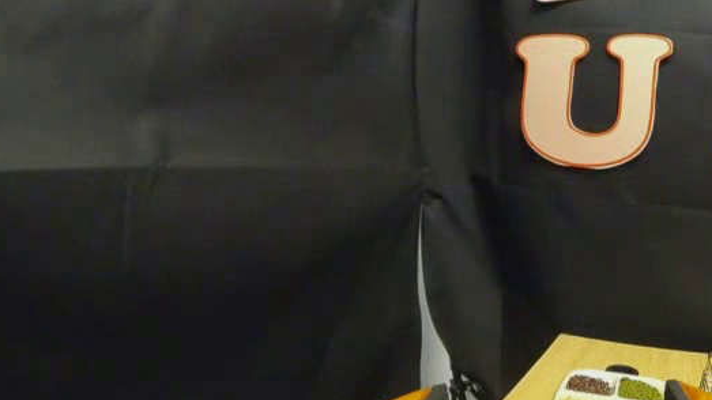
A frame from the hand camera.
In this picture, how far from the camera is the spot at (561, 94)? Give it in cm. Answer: Depth: 80.8 centimetres.
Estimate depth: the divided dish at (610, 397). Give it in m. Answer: It's roughly 0.458 metres from the lens.
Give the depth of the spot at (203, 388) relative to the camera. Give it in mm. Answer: 595 millimetres.
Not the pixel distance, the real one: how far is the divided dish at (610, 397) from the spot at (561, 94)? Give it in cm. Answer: Close to 67.7 centimetres.
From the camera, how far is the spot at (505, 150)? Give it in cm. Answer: About 92.2 centimetres.
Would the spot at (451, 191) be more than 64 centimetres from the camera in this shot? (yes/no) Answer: Yes
